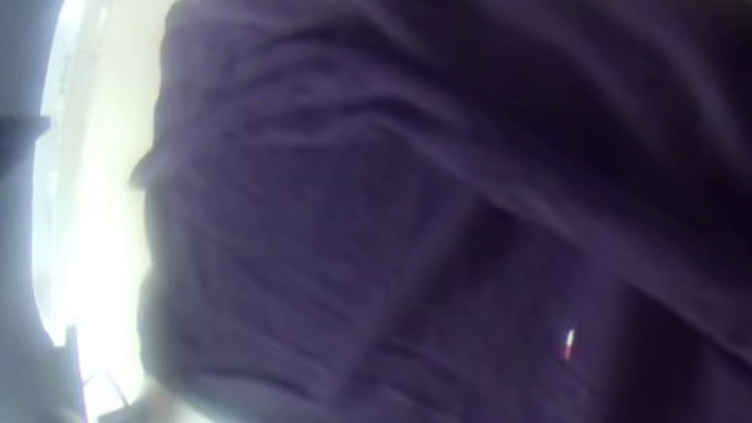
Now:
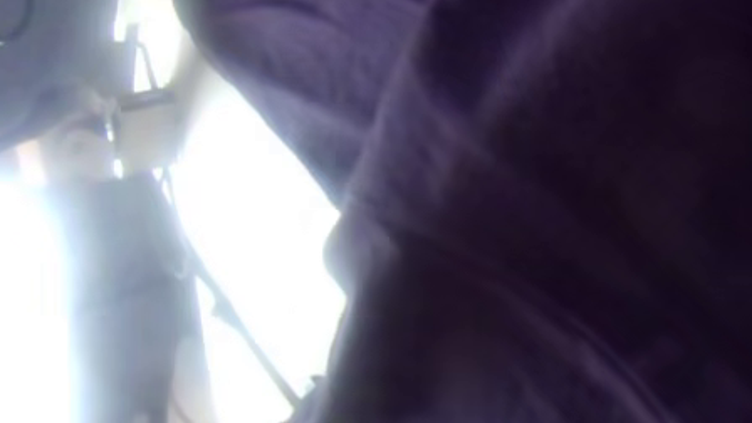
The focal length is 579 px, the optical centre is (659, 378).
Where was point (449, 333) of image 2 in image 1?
out of view
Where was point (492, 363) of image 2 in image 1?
out of view
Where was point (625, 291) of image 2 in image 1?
out of view
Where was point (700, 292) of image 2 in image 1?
out of view
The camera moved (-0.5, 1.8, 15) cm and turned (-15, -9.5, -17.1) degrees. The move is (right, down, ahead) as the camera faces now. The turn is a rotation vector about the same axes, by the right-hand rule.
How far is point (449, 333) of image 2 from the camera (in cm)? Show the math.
Match in image 1: out of view, so can't triangulate
Depth ≈ 12.9 cm
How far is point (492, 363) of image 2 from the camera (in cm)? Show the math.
Match in image 1: out of view, so can't triangulate
Depth ≈ 12.6 cm
